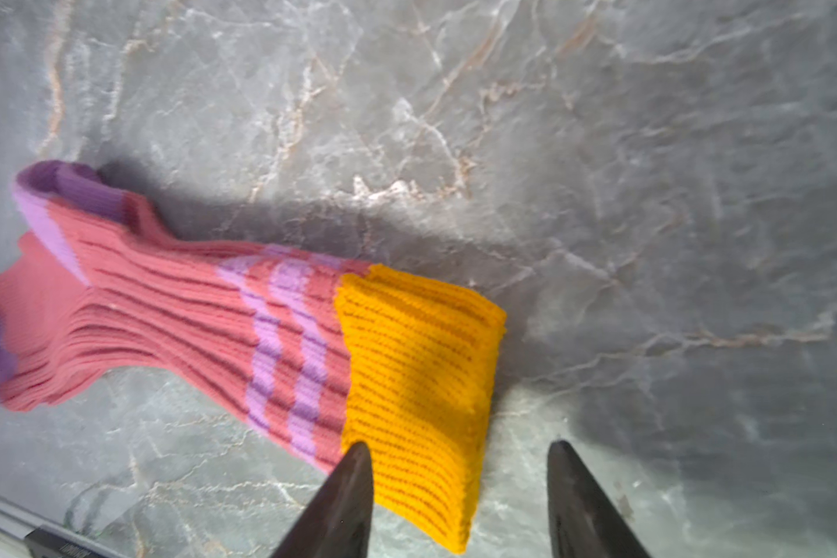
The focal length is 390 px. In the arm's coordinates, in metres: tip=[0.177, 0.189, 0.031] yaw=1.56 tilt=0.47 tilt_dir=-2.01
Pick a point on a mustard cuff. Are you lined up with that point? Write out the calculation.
Mustard cuff: at (414, 374)
Spot straight below the gripper: (475, 437)
Error right in the picture ≈ -0.016 m
Error up in the picture ≈ 0.015 m
Picture right, in the arm's axes = (cos(yaw), sin(yaw)) = (cos(1.56), sin(1.56)) = (0.011, 1.000)
Picture up, in the arm's axes = (-sin(yaw), cos(yaw)) = (-1.000, 0.011)
Move = error right · picture right + error up · picture up = -0.016 · (0.011, 1.000) + 0.015 · (-1.000, 0.011) = (-0.015, -0.016) m
Goal = tip + move = (0.177, 0.189) + (-0.015, -0.016) = (0.162, 0.173) m
Length of the move = √((-0.015)² + (-0.016)²) = 0.022 m
Lined up (within 0.02 m)? 0.022 ≥ 0.02, so no
